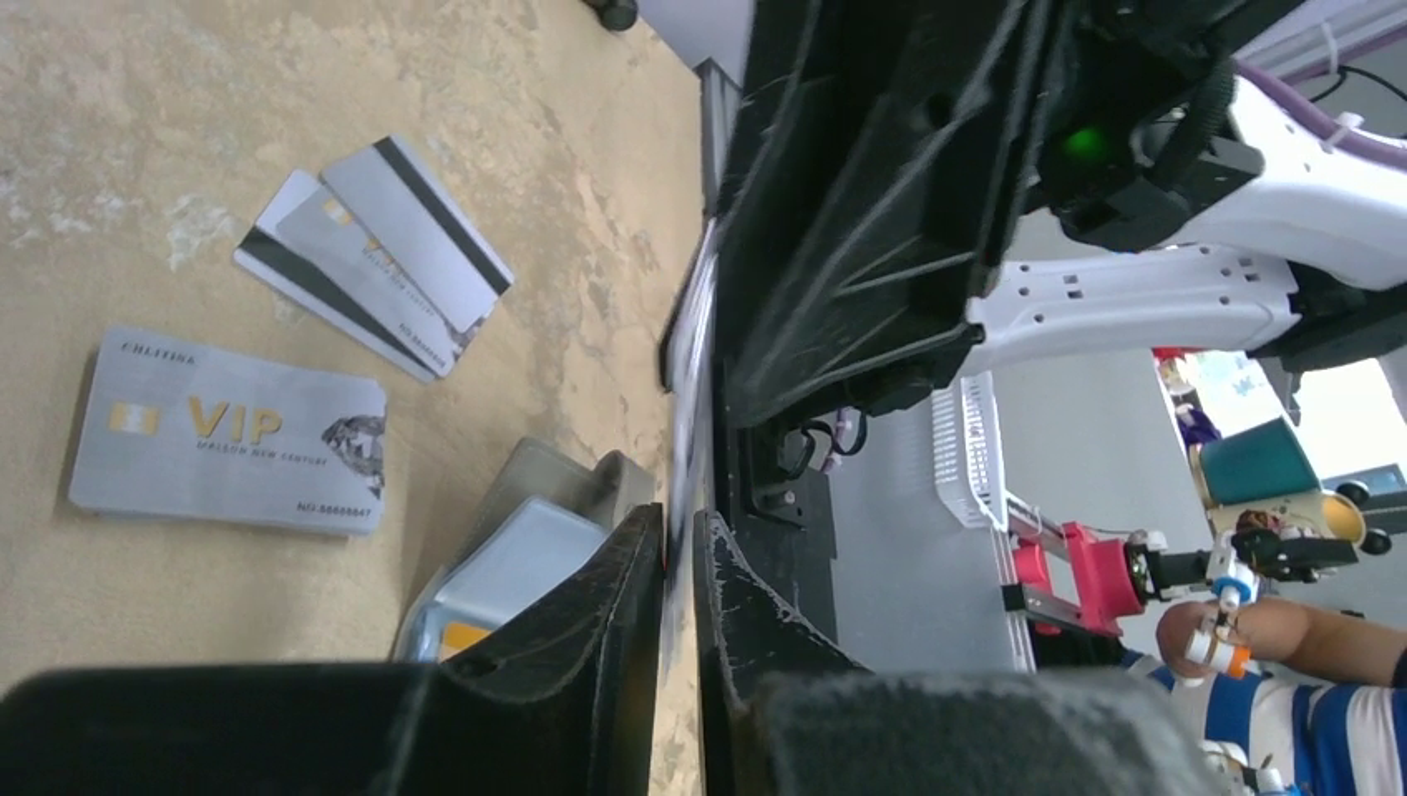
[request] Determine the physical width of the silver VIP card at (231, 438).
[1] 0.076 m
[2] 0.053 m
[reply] 2
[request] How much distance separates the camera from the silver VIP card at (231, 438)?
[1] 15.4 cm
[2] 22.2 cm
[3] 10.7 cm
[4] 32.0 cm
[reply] 2
